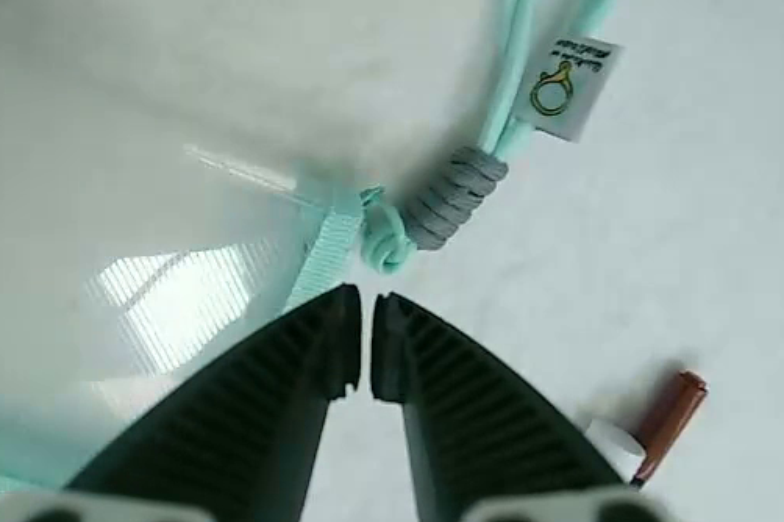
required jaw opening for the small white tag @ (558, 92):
2.3 cm
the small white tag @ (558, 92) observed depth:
21.4 cm
